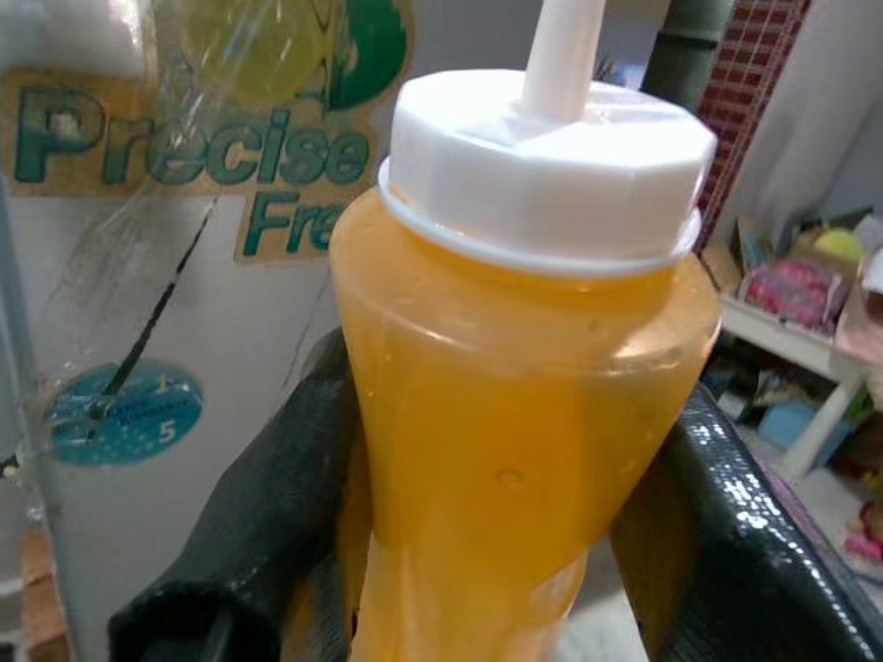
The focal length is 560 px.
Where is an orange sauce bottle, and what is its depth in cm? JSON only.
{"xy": [518, 414], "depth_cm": 5.6}
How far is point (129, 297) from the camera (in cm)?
28.5
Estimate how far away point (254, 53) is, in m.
0.268
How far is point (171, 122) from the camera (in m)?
0.261
